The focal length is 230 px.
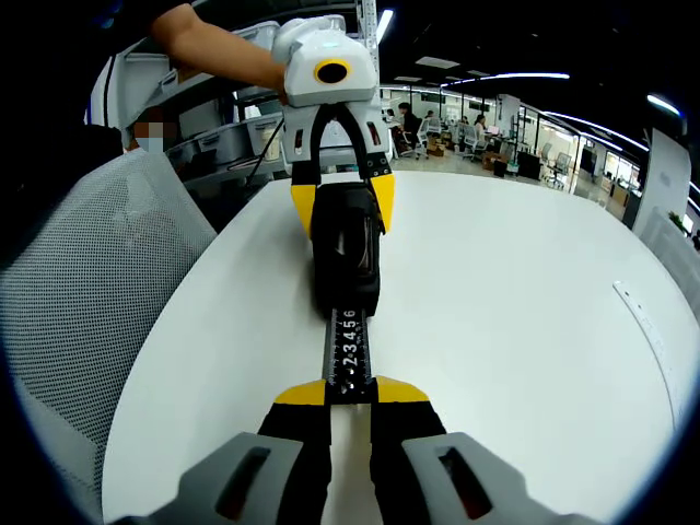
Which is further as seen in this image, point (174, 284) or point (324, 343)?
point (174, 284)

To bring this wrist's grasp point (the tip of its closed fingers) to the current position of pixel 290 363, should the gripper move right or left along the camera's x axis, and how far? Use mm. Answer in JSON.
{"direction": "left", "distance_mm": 48}

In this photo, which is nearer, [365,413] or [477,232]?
[365,413]

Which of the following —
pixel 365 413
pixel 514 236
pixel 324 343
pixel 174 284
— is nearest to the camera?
pixel 365 413

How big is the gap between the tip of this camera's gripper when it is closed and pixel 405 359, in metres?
0.037

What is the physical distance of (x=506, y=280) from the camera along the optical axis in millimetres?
201

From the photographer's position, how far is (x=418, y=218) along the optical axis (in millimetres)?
312

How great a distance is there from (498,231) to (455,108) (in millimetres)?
6256

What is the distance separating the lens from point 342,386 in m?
0.112

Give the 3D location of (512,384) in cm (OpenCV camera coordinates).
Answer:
(10.9, 7.9, 11.8)

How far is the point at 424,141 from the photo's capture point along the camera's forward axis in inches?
157.95

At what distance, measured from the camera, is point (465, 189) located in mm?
422

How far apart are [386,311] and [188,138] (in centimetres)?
163.7

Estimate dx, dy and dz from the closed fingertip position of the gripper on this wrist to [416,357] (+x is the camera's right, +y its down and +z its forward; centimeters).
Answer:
(3.8, -0.2, 2.2)

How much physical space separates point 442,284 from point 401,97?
618.7 cm

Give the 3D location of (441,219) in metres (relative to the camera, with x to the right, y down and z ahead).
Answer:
(0.124, -0.072, 0.309)

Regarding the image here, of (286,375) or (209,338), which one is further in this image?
(209,338)

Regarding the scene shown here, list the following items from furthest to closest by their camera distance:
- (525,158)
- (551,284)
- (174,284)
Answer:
1. (525,158)
2. (174,284)
3. (551,284)

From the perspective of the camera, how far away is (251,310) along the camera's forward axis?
0.187 m

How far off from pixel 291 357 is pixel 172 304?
15.9 cm

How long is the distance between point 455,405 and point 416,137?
15.714ft

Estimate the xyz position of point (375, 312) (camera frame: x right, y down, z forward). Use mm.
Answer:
(16, 32, 171)

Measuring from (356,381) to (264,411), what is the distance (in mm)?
64

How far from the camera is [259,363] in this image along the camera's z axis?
0.145 metres

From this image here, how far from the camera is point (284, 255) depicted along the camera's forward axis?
25.2cm

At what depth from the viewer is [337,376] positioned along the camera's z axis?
0.388 feet

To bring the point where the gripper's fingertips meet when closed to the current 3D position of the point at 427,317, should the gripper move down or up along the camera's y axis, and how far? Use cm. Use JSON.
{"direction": "up", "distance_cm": 2.4}
